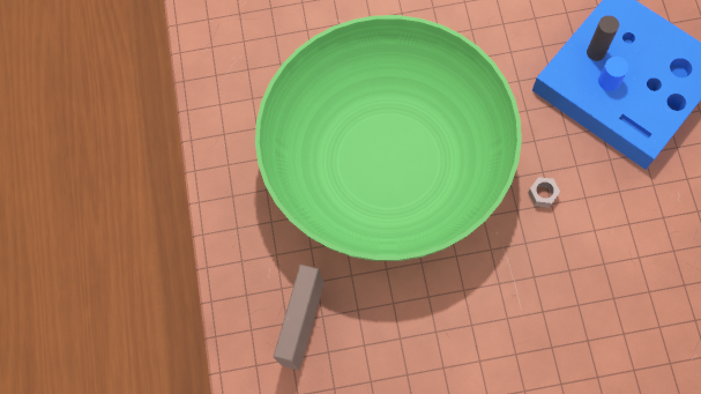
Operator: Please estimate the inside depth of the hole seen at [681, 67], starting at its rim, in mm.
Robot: 11 millimetres.
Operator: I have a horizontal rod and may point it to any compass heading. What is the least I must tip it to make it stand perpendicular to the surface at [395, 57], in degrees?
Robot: 38 degrees.
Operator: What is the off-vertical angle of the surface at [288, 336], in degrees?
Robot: 90 degrees.
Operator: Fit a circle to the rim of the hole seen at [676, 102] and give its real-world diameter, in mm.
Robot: 14 millimetres.
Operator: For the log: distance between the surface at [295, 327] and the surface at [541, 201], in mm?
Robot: 203 millimetres.
